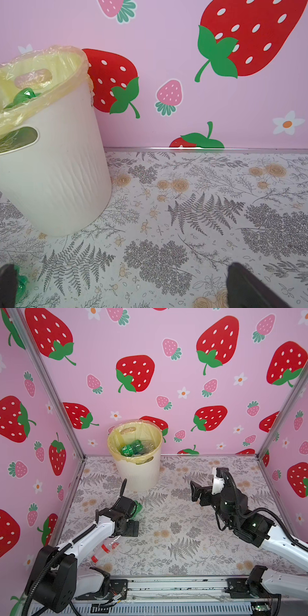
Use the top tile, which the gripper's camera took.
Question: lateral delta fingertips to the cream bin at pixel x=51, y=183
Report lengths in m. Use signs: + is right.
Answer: -0.121

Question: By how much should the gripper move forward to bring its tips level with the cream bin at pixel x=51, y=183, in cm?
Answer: 25.8

